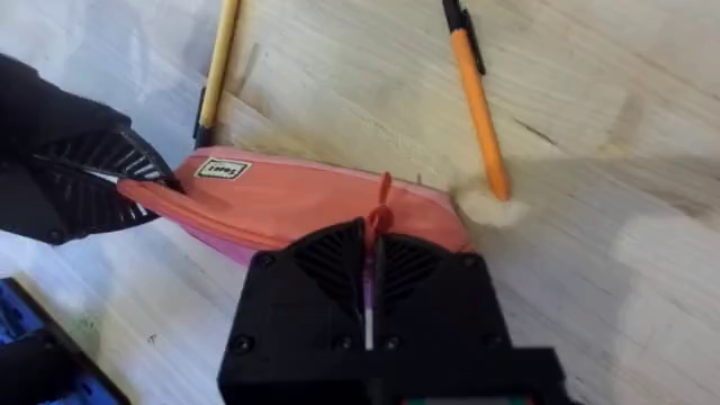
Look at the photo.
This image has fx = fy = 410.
the depth at the bag near [282, 203]?
A. 23.1 cm B. 11.4 cm
A
Tell me the distance from the camera to the spot at pixel [74, 104].
A. 23.6 cm B. 16.2 cm C. 50.0 cm D. 34.3 cm
A
How far back from the lens is the orange pen near [478, 102]?
A. 26.2 cm B. 44.3 cm
A
